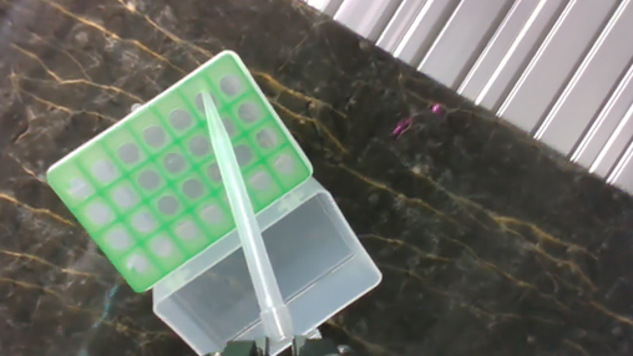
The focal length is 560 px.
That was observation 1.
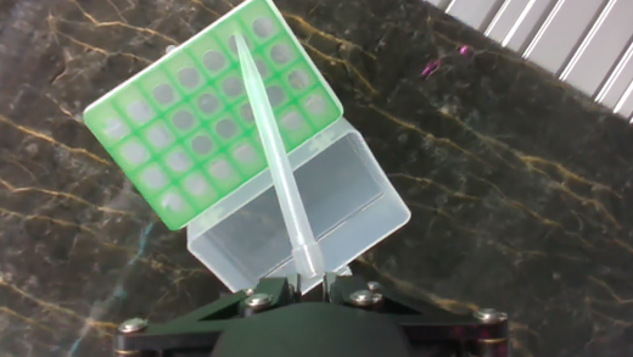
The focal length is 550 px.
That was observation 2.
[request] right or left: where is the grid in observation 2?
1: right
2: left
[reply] 2: left
